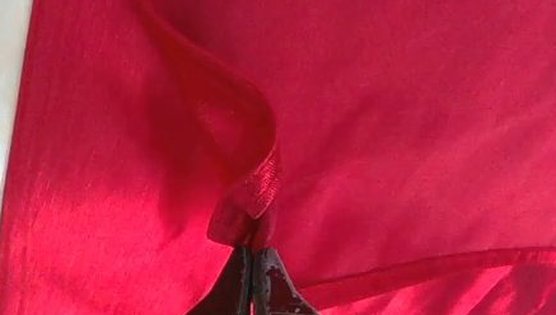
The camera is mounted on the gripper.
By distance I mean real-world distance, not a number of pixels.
The segment joining the point at (512, 168) and the point at (110, 92) has a length of 6in.
In camera coordinates, the point at (512, 168) has a depth of 9in.
Straight-line distance, the point at (453, 161) to the point at (230, 154): 4in.
